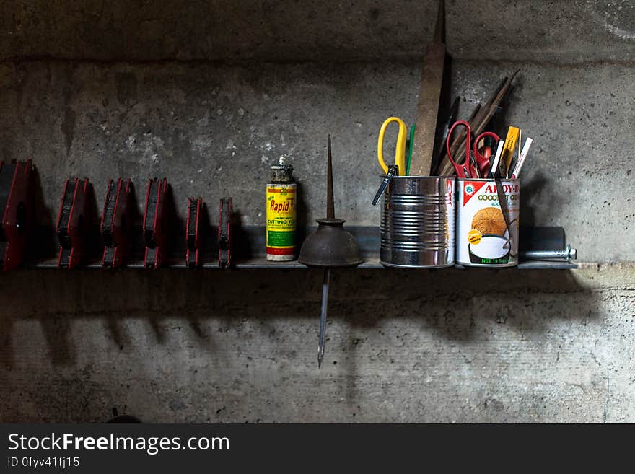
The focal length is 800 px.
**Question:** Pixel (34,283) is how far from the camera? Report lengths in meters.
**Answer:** 1.094 meters

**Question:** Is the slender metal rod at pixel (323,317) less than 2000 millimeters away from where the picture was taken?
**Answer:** yes

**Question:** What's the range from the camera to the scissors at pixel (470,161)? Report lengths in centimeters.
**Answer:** 99.7 centimeters

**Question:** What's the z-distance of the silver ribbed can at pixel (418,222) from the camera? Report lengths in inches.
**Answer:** 38.6 inches

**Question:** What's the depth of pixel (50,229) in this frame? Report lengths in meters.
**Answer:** 1.086 meters

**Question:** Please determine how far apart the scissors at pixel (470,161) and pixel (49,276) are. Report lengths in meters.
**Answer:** 0.582 meters

